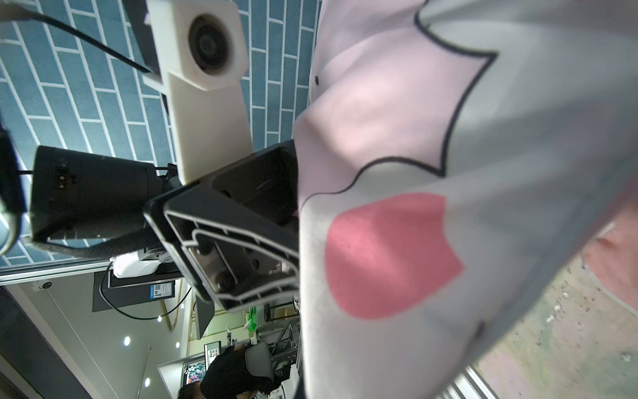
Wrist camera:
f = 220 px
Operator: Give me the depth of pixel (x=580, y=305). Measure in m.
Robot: 0.174
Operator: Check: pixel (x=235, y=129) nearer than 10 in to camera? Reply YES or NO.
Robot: YES
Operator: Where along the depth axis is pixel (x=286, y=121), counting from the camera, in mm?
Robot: 650
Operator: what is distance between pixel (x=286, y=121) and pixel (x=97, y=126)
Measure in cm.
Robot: 43.4
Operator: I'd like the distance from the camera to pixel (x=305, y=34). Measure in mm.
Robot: 560
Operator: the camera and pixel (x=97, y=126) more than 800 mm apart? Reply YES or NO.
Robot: NO
